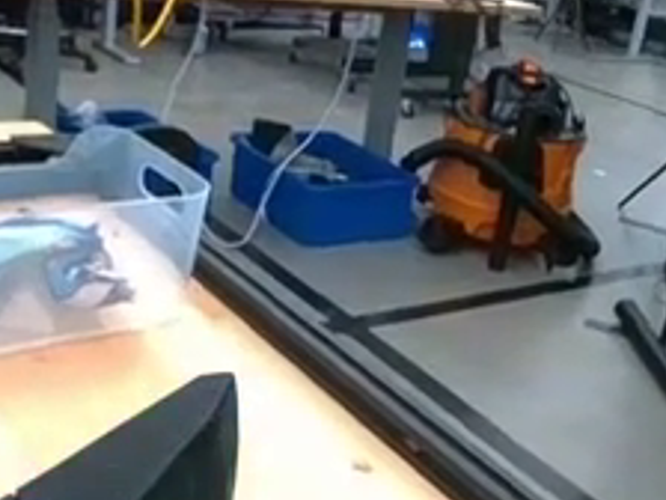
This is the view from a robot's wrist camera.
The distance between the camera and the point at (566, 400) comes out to 224 centimeters.
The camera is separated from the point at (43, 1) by 240 centimeters.
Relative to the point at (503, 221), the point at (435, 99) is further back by 101 centimeters.
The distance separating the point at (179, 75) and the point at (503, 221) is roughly 150 centimeters.
